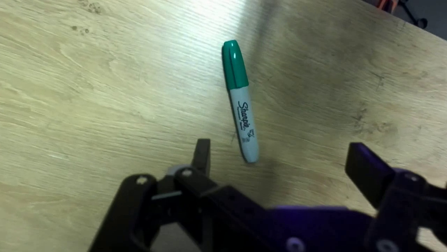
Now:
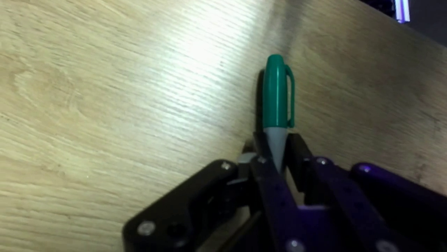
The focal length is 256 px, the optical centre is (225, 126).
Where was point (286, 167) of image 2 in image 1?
moved
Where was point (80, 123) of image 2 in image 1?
[146, 88]
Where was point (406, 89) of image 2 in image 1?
[361, 56]
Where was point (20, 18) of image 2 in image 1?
[105, 26]
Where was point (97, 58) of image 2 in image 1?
[151, 48]
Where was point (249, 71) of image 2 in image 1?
[245, 50]
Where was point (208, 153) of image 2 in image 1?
[218, 104]
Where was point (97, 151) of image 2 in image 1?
[157, 104]
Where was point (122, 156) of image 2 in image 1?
[170, 106]
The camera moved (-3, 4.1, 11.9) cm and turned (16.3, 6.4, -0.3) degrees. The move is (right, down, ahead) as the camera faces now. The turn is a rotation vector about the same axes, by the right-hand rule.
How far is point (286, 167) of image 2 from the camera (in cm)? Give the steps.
In image 1: it moved, so can't triangulate
Estimated depth ≈ 16.8 cm
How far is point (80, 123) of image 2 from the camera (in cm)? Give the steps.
In image 1: (146, 88)
Lens distortion: small
With the camera's turn undone = (146, 88) rotated by (-16.3, -6.4, 0.3) degrees = (113, 161)
Shift in y = 161 - 123 = 38 px
Pixels from centre = 161 - 126 = 35 px
Depth = (focal length × move down - pixels from centre × move ahead) / shift = (256 × 4.1 - 35 × 11.9) / 38 = (1049.6 - 416.5) / 38 = 633.1 / 38 = 16.7 cm
